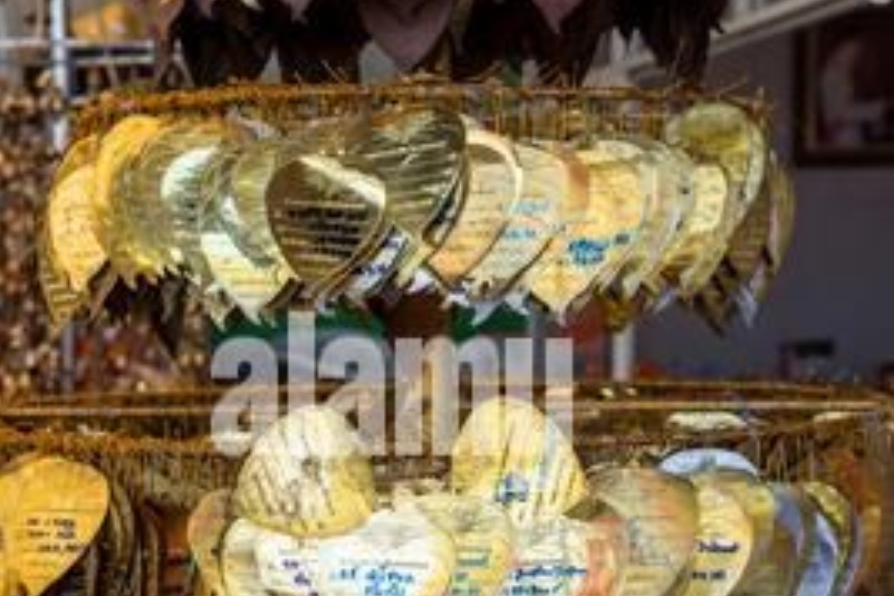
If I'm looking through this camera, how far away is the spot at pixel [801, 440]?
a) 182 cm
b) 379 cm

a)

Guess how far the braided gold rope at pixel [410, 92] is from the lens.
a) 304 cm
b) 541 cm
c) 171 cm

c)

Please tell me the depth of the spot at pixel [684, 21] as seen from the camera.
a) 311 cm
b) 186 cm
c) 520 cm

b)

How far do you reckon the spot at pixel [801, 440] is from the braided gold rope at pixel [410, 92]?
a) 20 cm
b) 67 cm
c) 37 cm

c)

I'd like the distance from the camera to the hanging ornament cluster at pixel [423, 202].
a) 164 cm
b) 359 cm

a)

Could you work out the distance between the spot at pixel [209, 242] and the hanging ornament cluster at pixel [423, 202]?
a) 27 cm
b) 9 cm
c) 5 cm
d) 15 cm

d)

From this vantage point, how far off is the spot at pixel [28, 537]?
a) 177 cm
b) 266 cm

a)

